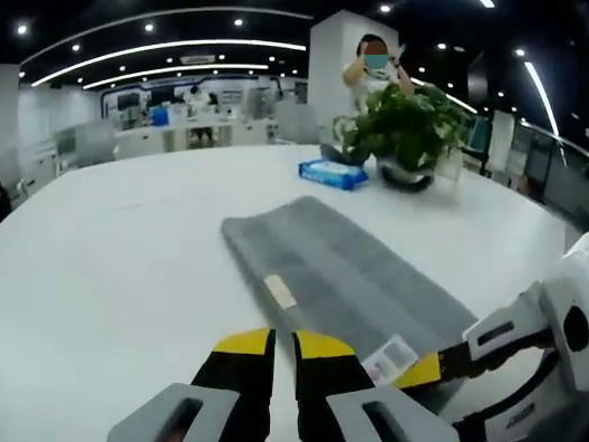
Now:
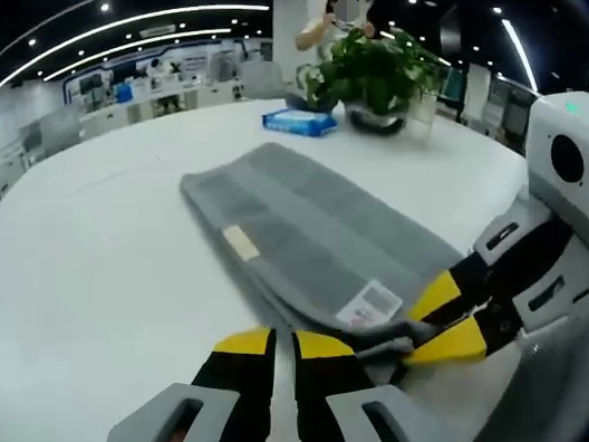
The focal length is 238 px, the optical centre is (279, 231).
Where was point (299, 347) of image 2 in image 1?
on the gripper
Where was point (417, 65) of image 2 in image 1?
[447, 122]
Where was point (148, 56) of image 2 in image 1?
[187, 83]
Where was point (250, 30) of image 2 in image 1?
[286, 69]
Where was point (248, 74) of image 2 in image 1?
[282, 114]
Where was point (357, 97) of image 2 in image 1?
[389, 153]
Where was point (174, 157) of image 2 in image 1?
[213, 196]
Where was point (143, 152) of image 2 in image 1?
[181, 184]
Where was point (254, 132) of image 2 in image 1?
[290, 180]
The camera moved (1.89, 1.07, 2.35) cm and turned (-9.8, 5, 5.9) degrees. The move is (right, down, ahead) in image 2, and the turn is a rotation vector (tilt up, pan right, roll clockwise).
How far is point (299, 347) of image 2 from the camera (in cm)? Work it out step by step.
Match in image 1: it moves with the camera, so can't triangulate
Estimated depth ≈ 9.4 cm
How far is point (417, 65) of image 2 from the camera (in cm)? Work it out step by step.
Match in image 1: (447, 122)
Lens distortion: too large to triangulate
Estimated depth ≈ 40.5 cm
